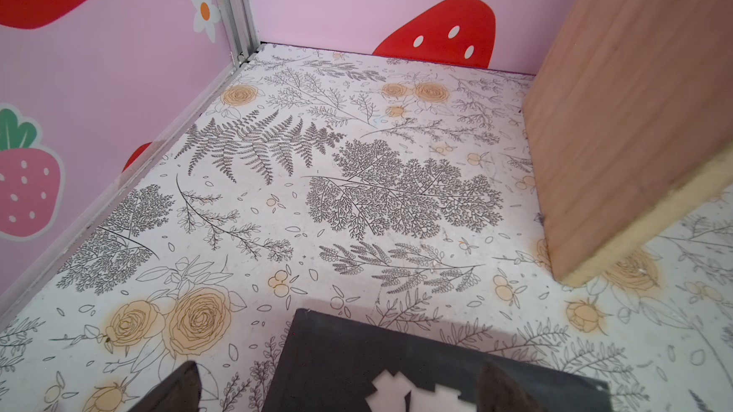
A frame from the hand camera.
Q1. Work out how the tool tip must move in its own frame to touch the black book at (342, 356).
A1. right: 0.1 in / down: 1.5 in / forward: 1.5 in

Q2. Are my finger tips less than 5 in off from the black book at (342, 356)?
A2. yep

